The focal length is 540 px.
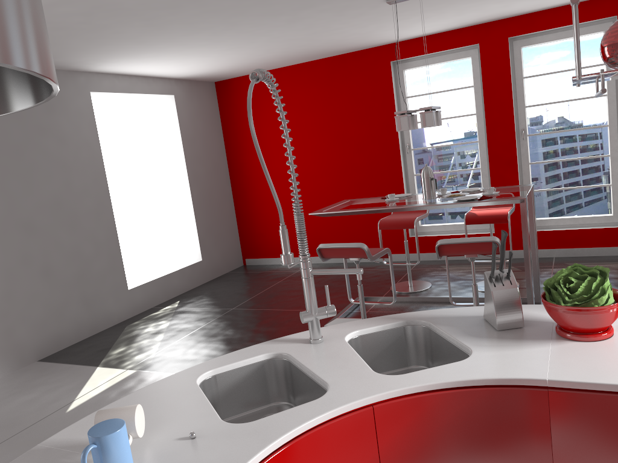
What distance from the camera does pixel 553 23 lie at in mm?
5456

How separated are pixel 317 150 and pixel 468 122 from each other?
189 cm

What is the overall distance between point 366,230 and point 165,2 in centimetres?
400

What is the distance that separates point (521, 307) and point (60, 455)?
4.59 ft

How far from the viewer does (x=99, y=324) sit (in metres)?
5.42

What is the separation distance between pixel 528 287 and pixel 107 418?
3.33m

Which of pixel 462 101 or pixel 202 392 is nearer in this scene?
pixel 202 392

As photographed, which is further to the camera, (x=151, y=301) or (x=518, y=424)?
(x=151, y=301)

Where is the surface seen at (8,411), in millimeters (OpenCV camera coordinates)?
(-2125, 1275, 3788)

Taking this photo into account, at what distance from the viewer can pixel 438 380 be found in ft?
4.76

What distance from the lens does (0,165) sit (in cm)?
457

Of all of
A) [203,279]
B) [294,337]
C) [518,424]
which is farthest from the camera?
[203,279]

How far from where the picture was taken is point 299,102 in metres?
6.86

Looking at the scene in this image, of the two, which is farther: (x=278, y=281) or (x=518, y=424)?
(x=278, y=281)

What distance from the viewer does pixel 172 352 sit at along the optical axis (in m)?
4.53

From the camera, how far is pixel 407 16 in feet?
16.1

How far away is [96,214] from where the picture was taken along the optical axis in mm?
5452

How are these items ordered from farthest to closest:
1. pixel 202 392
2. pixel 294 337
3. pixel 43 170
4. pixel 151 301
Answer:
1. pixel 151 301
2. pixel 43 170
3. pixel 294 337
4. pixel 202 392

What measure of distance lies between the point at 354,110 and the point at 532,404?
5.51 m

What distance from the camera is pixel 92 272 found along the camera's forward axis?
536 centimetres

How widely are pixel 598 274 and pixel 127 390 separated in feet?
10.9

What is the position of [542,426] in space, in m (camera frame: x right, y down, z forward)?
(0.61, 0.51, 1.40)

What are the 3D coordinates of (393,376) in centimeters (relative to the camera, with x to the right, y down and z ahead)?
(24, 41, 151)
